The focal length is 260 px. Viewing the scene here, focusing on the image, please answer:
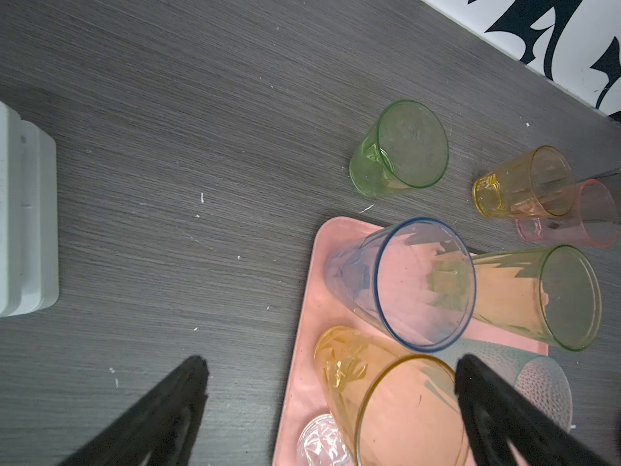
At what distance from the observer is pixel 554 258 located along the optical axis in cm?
21.4

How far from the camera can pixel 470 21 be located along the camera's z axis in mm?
426

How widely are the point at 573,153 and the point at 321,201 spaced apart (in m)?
0.52

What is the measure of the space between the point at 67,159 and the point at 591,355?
754mm

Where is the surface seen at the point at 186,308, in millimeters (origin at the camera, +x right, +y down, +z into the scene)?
(-117, 67, 262)

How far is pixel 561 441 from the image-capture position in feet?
0.17

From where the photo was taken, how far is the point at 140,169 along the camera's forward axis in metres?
0.26

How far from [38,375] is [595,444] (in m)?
0.72

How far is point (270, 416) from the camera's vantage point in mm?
272

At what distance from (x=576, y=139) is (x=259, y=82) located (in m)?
0.60

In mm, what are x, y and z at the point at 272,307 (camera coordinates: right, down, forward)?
(-38, 73, 282)

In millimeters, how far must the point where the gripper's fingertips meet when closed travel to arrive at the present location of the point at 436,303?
146

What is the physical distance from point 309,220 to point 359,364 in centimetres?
15.9

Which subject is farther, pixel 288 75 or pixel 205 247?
pixel 288 75

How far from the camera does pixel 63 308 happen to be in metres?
0.24

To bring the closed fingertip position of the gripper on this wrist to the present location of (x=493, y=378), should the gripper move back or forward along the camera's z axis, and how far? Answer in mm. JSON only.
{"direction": "back", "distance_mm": 22}

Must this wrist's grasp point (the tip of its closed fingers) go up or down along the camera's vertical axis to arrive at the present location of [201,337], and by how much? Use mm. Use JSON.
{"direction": "down", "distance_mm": 46}

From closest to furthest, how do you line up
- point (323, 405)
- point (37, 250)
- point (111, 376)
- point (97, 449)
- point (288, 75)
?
point (97, 449) < point (37, 250) < point (111, 376) < point (323, 405) < point (288, 75)

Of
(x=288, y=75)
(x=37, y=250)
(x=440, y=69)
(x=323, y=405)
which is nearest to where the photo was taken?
(x=37, y=250)

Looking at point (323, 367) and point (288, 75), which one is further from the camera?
point (288, 75)

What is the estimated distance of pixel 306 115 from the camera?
31.3cm

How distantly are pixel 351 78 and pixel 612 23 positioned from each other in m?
0.46

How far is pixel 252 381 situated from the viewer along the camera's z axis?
271 mm

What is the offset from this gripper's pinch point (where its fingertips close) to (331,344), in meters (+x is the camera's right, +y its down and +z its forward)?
(0.015, 0.049, 0.151)

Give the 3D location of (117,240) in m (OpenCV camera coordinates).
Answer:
(-0.175, 0.006, 0.252)

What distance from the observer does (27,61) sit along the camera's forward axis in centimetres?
24.6

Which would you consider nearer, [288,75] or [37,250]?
[37,250]
